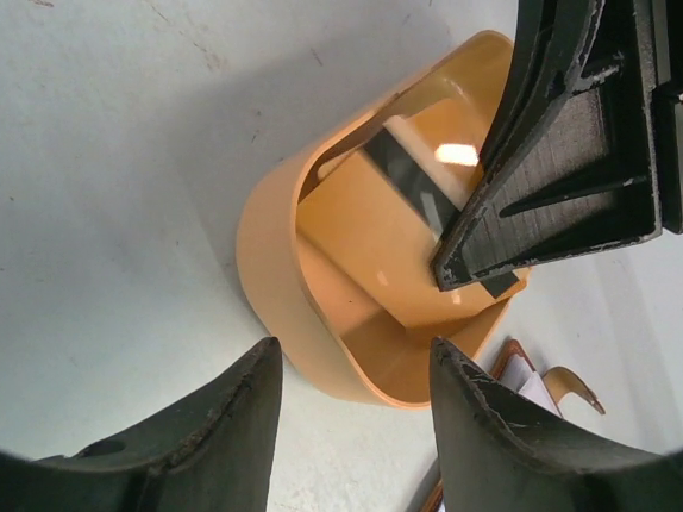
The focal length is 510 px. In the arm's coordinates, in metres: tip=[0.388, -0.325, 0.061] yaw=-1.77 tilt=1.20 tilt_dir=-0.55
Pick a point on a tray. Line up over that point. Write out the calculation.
Tray: at (263, 263)
Going straight down, the gripper lands at: (335, 349)
Gap right in the image ≈ -0.017 m
Gap up in the image ≈ 0.027 m
Image right, in the arm's axes = (cos(yaw), sin(yaw)) = (cos(-1.77), sin(-1.77)) = (-0.198, -0.980)
Image up, in the arm's axes = (-sin(yaw), cos(yaw)) = (0.980, -0.198)
Move = gap right * image right + gap up * image up = -0.017 * (-0.198, -0.980) + 0.027 * (0.980, -0.198) = (0.030, 0.011) m
New position = tip + move = (0.388, -0.325) + (0.030, 0.011) = (0.418, -0.314) m
Length of the move = sqrt(0.030^2 + 0.011^2) = 0.032 m
Lined up to begin with (within 0.02 m)? 0.032 >= 0.02, so no
